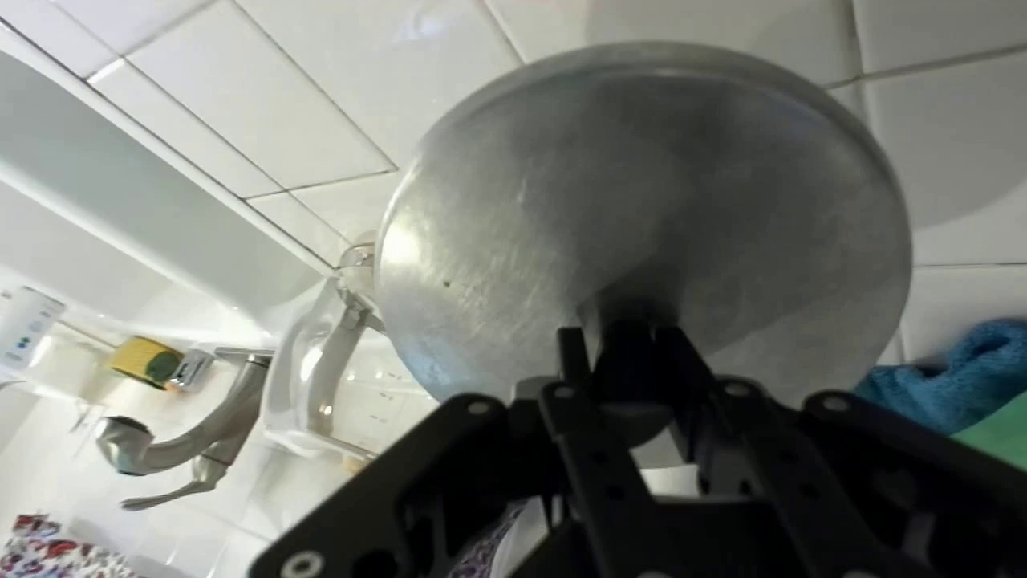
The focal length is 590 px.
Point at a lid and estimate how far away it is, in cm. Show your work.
Pixel: (513, 201)
Opposite edges: (383, 219), (909, 225)
Size in the image = √((909 − 383)² + (225 − 219)²) = 526 px
True size ≈ 13.5 cm
Depth = focal length × true size ÷ size in the image = 590 × 13.5 ÷ 526 = 15.1 cm
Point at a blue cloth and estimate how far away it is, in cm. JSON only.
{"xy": [955, 377], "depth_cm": 29.7}
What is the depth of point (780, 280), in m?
0.156
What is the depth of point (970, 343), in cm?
29.2
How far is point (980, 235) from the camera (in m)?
0.237
